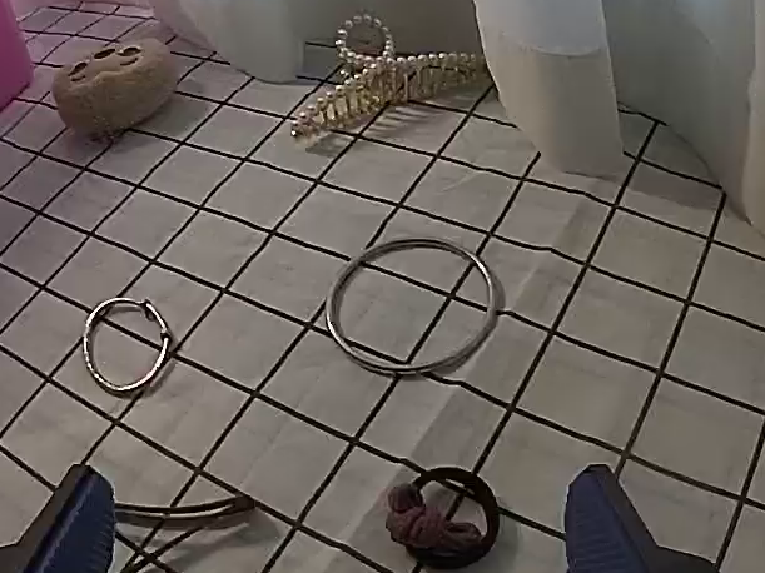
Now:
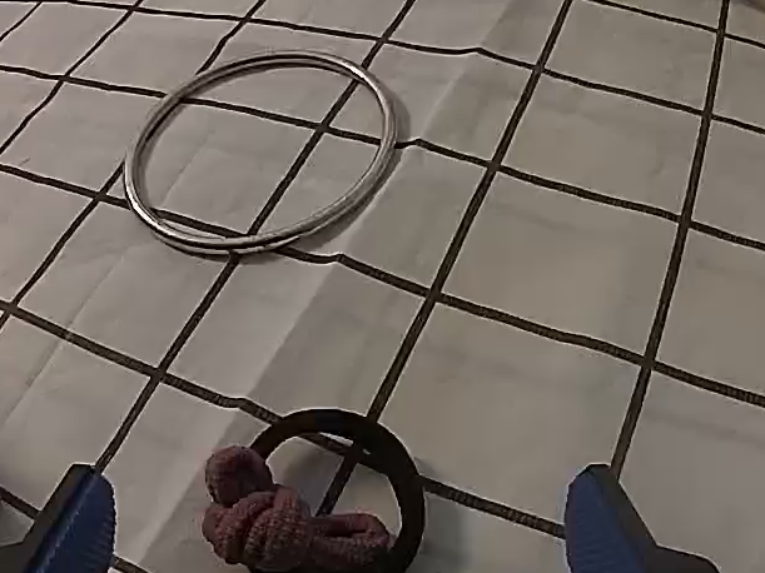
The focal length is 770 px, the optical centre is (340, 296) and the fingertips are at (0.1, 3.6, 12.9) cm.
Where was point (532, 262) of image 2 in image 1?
[569, 392]
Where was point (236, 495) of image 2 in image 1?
[405, 508]
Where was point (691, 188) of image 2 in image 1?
[668, 352]
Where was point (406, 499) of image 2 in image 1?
[490, 519]
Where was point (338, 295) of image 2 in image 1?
[459, 404]
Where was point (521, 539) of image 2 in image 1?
[548, 543]
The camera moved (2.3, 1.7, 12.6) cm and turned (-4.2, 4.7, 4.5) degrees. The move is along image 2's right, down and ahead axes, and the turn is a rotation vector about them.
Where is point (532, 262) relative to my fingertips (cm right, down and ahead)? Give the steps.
Match in image 1: (569, 392)
Lens distortion: too large to triangulate
Depth by eye: about 15.9 cm
Right of the camera = (x - centre x) * depth / focal length = (532 - 340) * 15.9 / 770 = 4.0 cm
Down from the camera = (y - centre y) * depth / focal length = (262 - 296) * 15.9 / 770 = -0.7 cm
From the fingertips = (right, down, depth) - fingertips = (4.0, -0.7, 15.9) - (0.1, 3.6, 12.9) = (3.9, -4.3, 3.0) cm
If I closed now, would that point be between the fingertips? no
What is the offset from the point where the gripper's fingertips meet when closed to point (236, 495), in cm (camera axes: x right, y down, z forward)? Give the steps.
Match in image 1: (405, 508)
Lens distortion: small
With the camera's turn undone = (405, 508) rotated by (4.2, -4.7, -4.5) degrees = (355, 444)
Parallax in x = 355 - 236 = 119 px
Pixels from centre = 355 - 340 = 15 px
Depth = (focal length * move right - pixels from centre * move ahead) / parallax = (770 * 2.3 - 15 * 12.6) / 119 = (1771 - 189) / 119 = 1582 / 119 = 13.3 cm
Right of the camera = (x - centre x) * depth / focal length = (236 - 340) * 13.3 / 770 = -1.8 cm
Down from the camera = (y - centre y) * depth / focal length = (495 - 296) * 13.3 / 770 = 3.4 cm
From the fingertips = (right, down, depth) - fingertips = (-1.8, 3.4, 13.3) - (0.1, 3.6, 12.9) = (-1.9, -0.2, 0.4) cm
If I closed now, would that point be between the fingertips? yes
